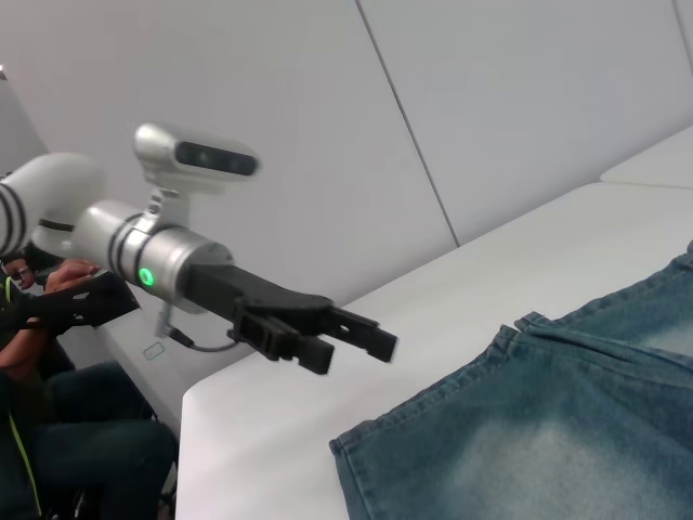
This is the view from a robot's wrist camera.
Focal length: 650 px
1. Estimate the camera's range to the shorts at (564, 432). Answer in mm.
403
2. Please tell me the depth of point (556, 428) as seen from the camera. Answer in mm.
411
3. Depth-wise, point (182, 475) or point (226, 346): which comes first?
point (182, 475)
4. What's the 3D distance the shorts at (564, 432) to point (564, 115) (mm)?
543
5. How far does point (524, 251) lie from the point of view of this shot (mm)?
721
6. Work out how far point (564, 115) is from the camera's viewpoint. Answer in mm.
840
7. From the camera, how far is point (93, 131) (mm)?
723
